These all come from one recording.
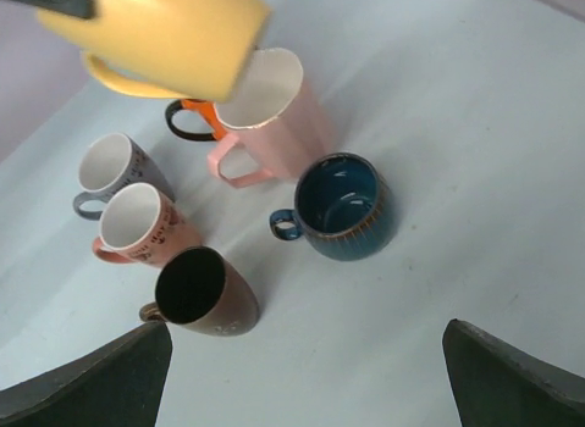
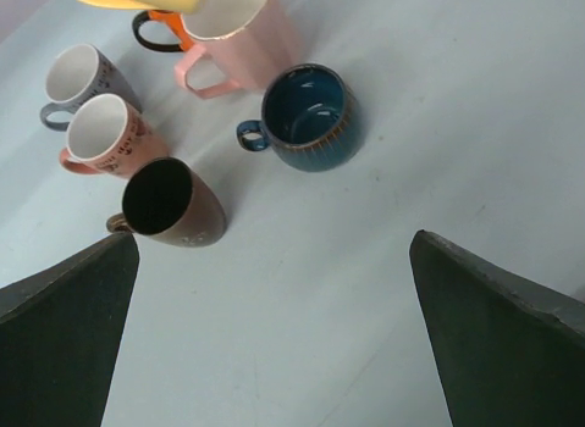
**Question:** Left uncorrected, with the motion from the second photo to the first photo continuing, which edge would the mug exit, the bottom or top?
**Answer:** Bottom.

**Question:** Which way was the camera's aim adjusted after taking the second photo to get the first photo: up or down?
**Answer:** Up.

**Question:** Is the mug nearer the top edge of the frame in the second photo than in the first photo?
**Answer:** Yes.

